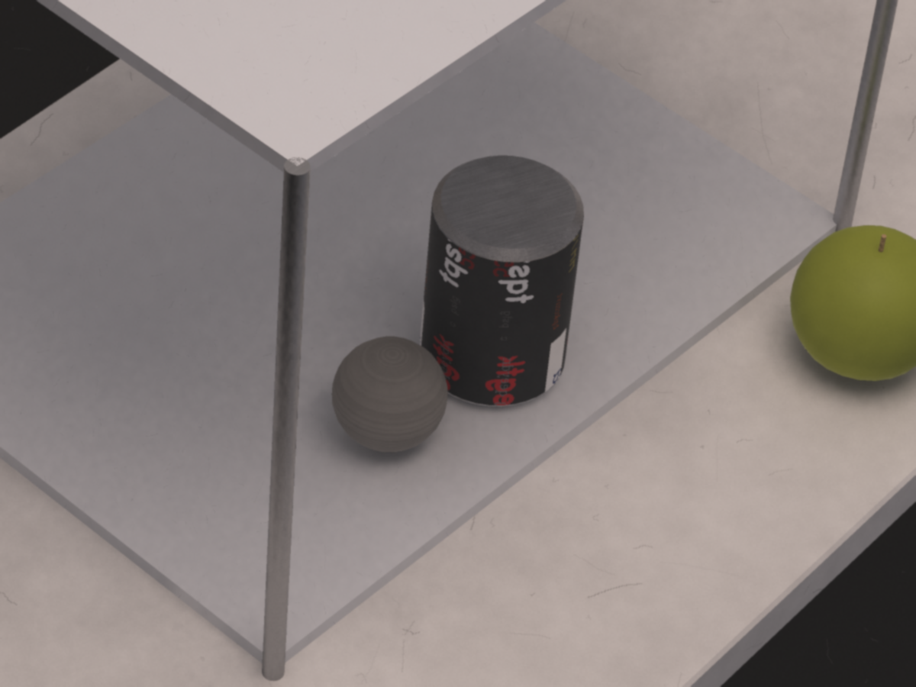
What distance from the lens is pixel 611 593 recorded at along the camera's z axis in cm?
166.8

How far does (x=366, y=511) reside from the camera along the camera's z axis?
1.683m

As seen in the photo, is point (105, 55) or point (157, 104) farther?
point (105, 55)

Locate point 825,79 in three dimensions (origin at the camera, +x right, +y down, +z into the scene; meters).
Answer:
(0.206, -0.148, 1.943)

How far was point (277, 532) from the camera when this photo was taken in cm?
154.2

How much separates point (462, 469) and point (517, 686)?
0.431 feet

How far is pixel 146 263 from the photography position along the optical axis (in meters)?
1.792

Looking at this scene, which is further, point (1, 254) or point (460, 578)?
point (1, 254)

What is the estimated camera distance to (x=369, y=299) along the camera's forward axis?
5.855 ft

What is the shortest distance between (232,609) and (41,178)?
0.311 metres

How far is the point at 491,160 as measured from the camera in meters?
1.702

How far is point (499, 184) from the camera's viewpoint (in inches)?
66.55

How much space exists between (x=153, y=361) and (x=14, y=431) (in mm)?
83

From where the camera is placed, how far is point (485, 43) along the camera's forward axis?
145.4cm

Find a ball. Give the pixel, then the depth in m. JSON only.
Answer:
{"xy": [389, 394], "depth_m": 1.671}

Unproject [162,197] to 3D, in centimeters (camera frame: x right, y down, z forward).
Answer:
(-15.5, -7.7, 182.7)

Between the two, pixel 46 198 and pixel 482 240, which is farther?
pixel 46 198

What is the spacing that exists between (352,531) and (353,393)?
67 mm
